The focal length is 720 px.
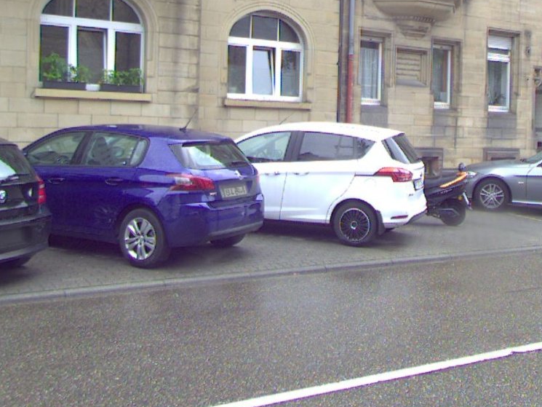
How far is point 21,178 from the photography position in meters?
7.00

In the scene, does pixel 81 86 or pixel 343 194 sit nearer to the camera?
pixel 343 194

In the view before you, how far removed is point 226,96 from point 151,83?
182cm

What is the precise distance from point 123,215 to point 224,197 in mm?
1138

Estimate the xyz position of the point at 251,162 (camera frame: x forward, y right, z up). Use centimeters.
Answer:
(841, -23, 46)

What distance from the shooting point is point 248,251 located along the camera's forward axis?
879 centimetres

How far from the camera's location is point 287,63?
54.2 ft

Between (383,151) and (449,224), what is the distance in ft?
8.11

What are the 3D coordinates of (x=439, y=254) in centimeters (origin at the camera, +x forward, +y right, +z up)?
(945, 222, -64)

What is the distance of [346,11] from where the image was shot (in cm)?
1630

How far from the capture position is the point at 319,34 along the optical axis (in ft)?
52.8

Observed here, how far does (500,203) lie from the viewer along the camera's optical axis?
14.0 meters

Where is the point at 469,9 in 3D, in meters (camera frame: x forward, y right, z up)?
(18.32, 5.23, 4.89)

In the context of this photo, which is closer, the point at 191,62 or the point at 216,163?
the point at 216,163

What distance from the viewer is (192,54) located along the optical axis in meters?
14.1

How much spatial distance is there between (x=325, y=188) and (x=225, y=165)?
200 cm

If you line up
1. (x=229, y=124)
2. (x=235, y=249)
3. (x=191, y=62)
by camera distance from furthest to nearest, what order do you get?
(x=229, y=124) > (x=191, y=62) > (x=235, y=249)

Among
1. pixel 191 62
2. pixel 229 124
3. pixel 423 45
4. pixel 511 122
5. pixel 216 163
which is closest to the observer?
pixel 216 163

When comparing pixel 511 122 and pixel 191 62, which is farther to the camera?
pixel 511 122

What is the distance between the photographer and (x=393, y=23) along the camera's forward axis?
56.1 feet

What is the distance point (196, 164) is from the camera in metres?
7.83

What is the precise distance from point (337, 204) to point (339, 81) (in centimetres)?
731

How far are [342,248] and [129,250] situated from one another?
286 cm
